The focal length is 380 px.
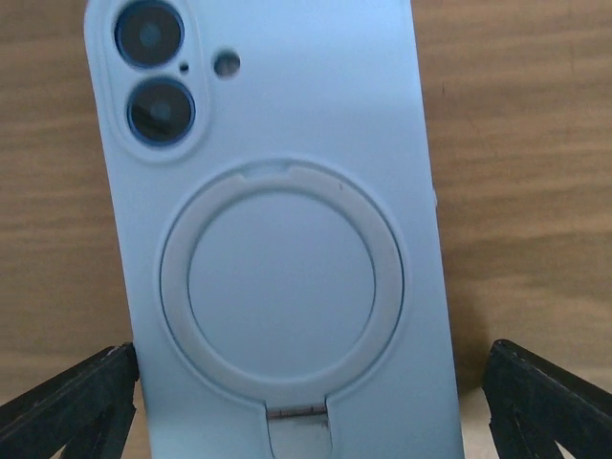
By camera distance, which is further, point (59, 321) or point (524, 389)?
point (59, 321)

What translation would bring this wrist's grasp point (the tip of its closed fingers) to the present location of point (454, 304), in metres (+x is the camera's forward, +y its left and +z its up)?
(0.001, -0.038, 0.016)

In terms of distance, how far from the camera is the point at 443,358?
86 mm

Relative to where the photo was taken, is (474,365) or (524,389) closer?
(524,389)

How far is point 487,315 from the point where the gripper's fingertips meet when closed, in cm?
4.8

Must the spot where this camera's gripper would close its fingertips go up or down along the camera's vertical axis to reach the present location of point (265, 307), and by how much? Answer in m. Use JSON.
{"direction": "up", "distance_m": 0.017}

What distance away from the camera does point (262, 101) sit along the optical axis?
85mm

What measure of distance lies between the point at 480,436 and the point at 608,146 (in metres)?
0.081

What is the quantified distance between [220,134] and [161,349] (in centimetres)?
5.3

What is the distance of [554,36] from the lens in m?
0.092

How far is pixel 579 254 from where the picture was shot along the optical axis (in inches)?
3.71

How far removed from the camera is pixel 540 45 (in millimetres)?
93

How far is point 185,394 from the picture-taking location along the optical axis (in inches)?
3.50

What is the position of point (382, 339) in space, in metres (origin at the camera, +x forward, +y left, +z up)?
(0.086, -0.018, -0.024)

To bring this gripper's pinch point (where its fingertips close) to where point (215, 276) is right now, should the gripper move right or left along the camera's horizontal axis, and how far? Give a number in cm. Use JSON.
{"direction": "left", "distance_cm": 2.2}

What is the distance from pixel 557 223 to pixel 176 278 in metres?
0.095

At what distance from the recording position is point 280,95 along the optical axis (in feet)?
0.277

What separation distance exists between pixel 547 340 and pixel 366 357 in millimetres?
49

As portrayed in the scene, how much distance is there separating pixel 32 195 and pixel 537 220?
134mm

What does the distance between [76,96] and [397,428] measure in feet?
0.385

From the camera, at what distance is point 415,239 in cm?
8.5

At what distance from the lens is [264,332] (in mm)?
87

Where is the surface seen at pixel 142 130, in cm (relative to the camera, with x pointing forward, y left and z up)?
(8.6, 3.7, 2.4)

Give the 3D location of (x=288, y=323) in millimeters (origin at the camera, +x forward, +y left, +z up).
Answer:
(87, 4, -21)
